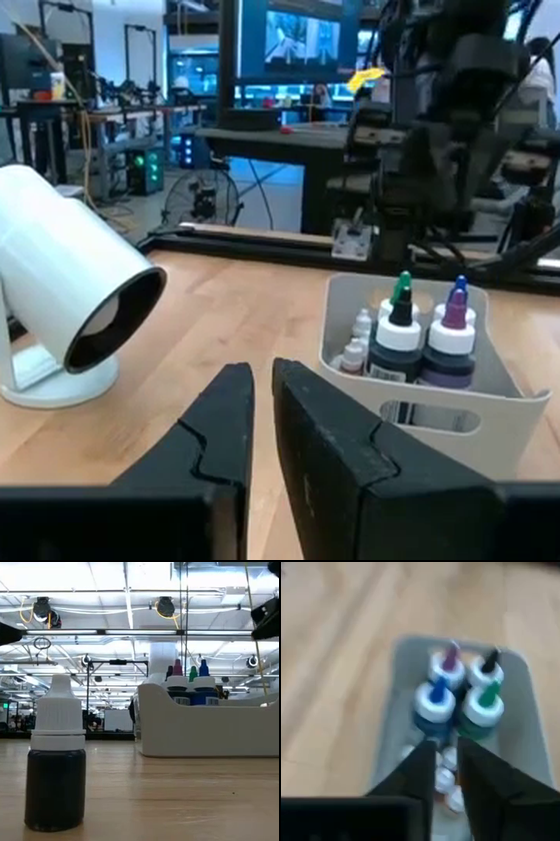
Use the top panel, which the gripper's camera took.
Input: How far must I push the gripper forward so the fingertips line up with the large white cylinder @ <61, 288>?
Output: 0.246 m
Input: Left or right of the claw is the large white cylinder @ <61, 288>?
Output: Left
